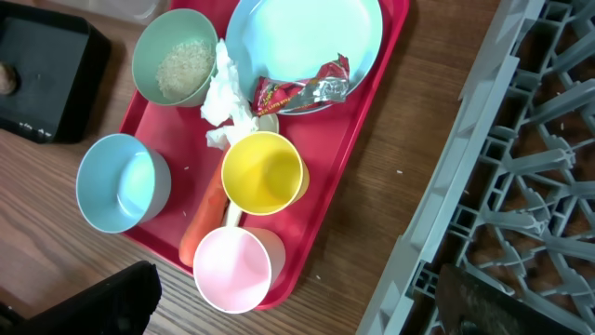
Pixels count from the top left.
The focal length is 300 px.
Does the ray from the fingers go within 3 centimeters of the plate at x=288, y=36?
no
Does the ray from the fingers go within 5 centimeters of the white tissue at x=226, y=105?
no
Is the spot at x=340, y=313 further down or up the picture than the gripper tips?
down
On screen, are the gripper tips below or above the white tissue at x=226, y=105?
below
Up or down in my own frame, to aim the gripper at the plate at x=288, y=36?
up
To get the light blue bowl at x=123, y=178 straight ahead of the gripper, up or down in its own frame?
down
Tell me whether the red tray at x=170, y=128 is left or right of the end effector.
left
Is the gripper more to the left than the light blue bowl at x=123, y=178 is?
no
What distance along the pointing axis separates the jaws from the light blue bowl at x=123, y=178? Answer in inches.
11.5
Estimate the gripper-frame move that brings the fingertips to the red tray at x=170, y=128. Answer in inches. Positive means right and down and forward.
[-6.6, 2.0, 12.3]
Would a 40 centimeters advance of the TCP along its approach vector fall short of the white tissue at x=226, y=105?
no
